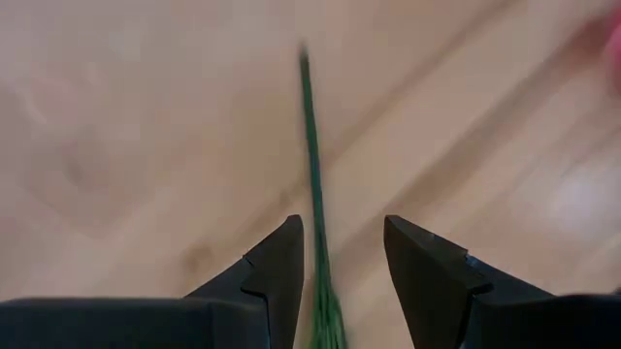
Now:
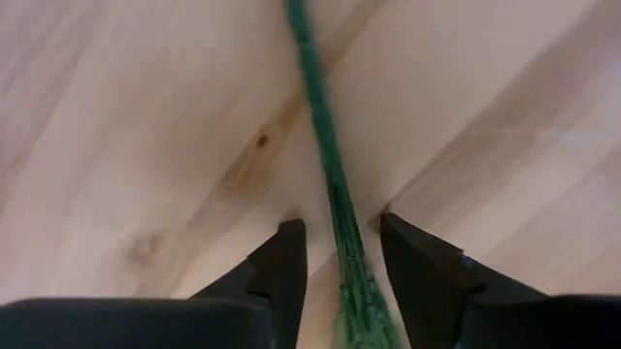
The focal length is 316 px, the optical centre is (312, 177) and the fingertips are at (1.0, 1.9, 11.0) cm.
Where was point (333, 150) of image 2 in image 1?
[319, 204]
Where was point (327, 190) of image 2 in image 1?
[314, 225]
